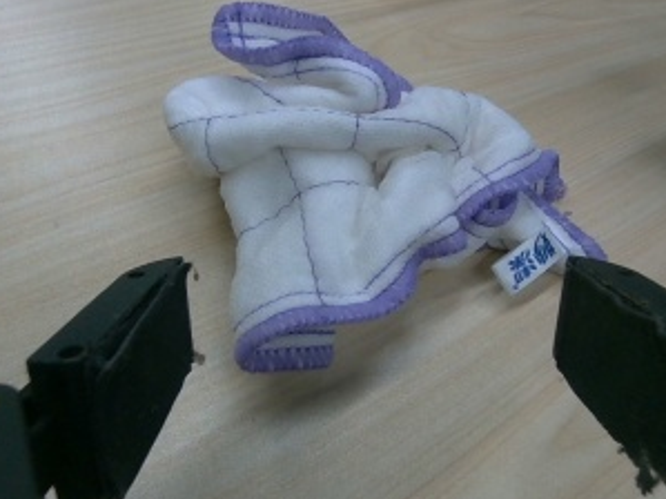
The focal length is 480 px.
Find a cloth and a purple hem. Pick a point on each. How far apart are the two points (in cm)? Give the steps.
Cloth: pixel (386, 174), depth ≈ 14.8 cm
Purple hem: pixel (328, 45), depth ≈ 15.3 cm
Gap in the image plane ≈ 4.6 cm
Depth gap = 15.3 - 14.8 = 0.5 cm
Total distance = √(gap in the image plane² + depth gap²) = √(4.6² + 0.5²) = 4.6 cm
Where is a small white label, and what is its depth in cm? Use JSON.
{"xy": [537, 252], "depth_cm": 16.8}
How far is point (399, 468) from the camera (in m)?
0.129
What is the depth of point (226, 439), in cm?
12.6
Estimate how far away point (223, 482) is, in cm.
12.0
